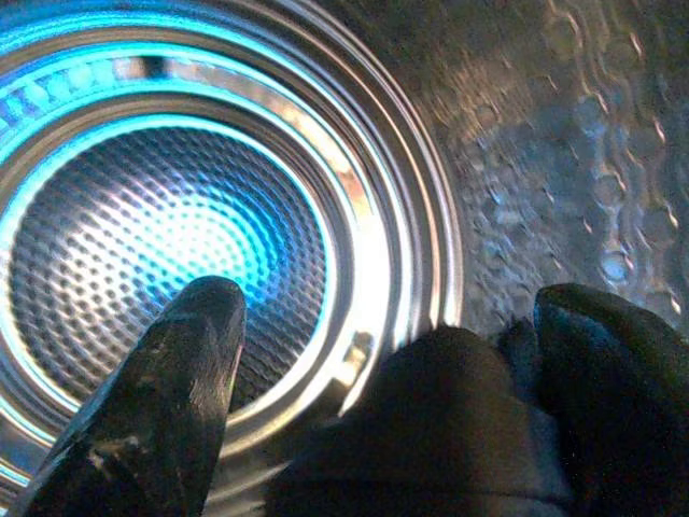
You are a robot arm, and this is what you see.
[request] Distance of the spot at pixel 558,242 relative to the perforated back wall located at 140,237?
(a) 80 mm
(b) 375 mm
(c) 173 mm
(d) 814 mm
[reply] (b)
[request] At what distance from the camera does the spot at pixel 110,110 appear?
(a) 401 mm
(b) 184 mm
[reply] (a)
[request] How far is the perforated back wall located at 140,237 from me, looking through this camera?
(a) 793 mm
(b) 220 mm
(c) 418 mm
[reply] (c)
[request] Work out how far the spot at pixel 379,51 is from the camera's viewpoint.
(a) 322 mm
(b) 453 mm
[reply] (b)
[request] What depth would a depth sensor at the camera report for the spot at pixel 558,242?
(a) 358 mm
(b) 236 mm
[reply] (a)
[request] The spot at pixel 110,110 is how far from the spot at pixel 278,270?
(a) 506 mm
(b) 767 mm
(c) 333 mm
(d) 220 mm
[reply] (d)
